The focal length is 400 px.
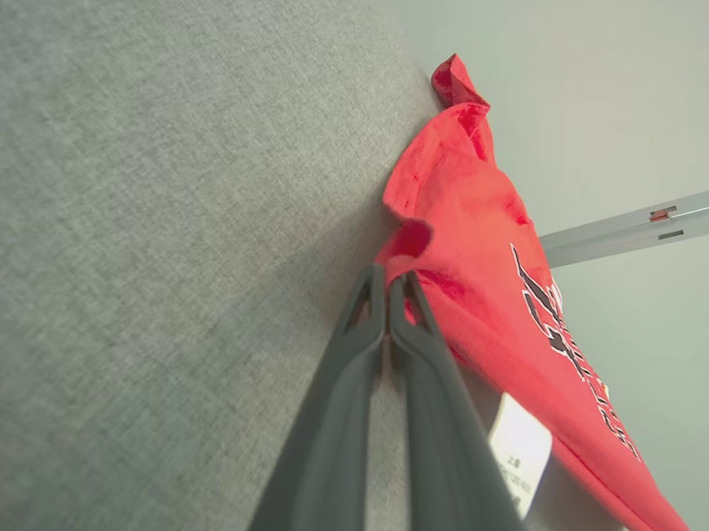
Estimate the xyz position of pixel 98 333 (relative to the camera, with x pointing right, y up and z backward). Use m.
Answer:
(-0.060, -0.016, -0.095)

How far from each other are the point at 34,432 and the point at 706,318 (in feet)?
2.954

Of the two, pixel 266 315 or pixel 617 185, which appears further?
pixel 617 185

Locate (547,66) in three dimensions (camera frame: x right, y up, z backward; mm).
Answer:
(271, 280, -532)

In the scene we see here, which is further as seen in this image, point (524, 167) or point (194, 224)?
point (524, 167)

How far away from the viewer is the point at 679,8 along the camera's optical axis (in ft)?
1.448

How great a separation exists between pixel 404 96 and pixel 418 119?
0.017 m

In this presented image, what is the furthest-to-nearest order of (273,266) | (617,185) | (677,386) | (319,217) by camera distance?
(677,386) → (617,185) → (319,217) → (273,266)

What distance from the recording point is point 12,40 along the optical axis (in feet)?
0.314

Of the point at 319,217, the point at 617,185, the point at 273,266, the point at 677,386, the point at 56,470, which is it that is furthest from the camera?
the point at 677,386

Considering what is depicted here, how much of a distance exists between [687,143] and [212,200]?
66.5 cm

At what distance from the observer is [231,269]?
123 mm

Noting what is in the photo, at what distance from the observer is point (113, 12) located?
117mm

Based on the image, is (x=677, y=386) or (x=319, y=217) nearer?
(x=319, y=217)

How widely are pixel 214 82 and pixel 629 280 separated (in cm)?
76.9

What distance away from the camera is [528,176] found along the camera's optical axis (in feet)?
2.085

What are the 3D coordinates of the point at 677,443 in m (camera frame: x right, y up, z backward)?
(0.732, -0.406, -0.852)

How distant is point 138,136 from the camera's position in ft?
0.371

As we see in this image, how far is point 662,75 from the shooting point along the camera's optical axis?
48.8cm

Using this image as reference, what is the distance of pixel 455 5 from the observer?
53.0cm

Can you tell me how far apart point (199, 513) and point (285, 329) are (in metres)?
0.054

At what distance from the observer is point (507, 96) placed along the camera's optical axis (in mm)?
575

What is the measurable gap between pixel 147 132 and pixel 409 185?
0.382 feet
